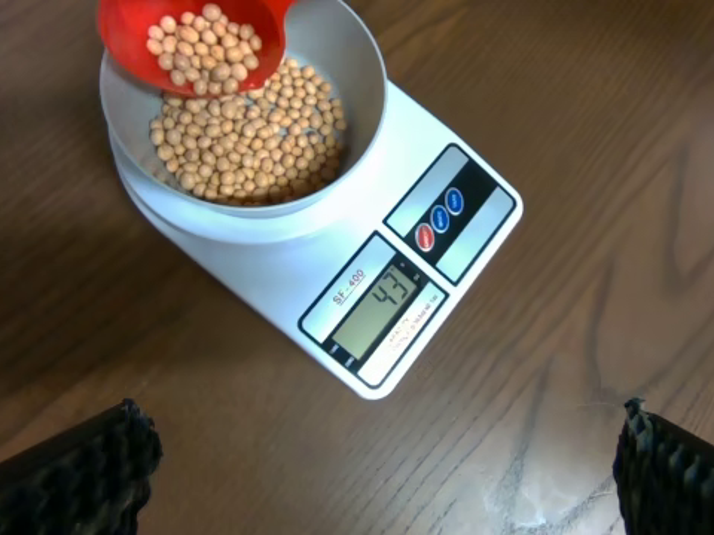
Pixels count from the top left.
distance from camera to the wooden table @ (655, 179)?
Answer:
Somewhere near 32.1 cm.
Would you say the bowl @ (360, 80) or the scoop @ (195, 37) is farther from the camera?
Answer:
It would be the bowl.
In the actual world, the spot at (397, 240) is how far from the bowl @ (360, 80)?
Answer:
My estimate is 8.6 cm.
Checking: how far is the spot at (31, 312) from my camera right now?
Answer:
Approximately 26.1 cm.
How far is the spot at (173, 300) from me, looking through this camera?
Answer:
26.9 cm or so.
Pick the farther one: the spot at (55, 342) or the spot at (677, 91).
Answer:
The spot at (677, 91).
